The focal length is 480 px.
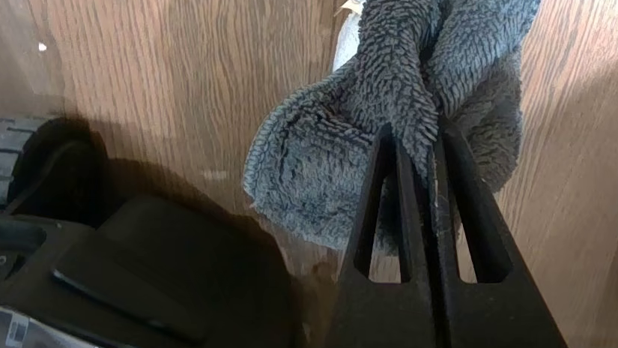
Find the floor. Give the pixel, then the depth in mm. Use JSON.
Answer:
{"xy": [159, 13], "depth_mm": 453}

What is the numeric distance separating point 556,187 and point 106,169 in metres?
0.501

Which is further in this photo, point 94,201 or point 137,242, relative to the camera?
point 94,201

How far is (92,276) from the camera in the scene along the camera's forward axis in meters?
0.363

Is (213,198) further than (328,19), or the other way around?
(213,198)

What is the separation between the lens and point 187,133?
528 millimetres

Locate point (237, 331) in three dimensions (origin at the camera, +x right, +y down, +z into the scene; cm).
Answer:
(-6.1, 13.6, 44.1)

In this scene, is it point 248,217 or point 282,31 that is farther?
point 248,217

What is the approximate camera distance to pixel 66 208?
49.5 centimetres

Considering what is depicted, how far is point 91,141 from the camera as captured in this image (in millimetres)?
550

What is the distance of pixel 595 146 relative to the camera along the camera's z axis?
1.558ft

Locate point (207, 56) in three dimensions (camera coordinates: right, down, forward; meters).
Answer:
(-0.095, -0.112, 0.471)

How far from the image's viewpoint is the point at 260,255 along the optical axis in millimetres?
583

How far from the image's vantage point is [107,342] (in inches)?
13.57

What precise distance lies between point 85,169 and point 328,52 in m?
0.273

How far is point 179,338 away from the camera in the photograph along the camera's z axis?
0.381 metres

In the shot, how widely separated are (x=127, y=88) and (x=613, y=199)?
1.765 feet

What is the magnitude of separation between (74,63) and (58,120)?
0.058m

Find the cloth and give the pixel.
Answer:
(415,58)
